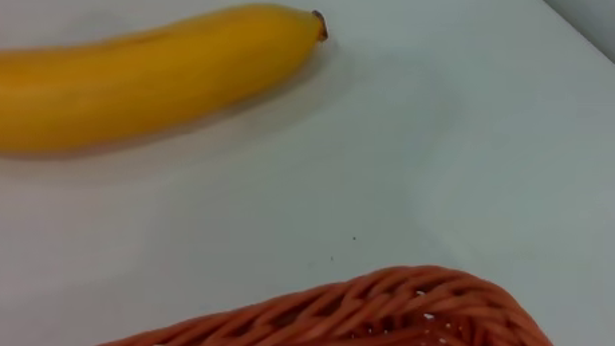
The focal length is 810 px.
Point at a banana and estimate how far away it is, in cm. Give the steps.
Location: (140, 78)
Opposite edges: (142, 32), (159, 132)
Size in the image = √((159 - 142)² + (132 - 32)²) = 101 px
True size ≈ 4.0 cm
Distance = focal length × true size / size in the image = 810 × 4.0 / 101 = 32.1 cm
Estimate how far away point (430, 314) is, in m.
0.22
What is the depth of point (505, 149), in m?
0.35
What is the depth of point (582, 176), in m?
0.35
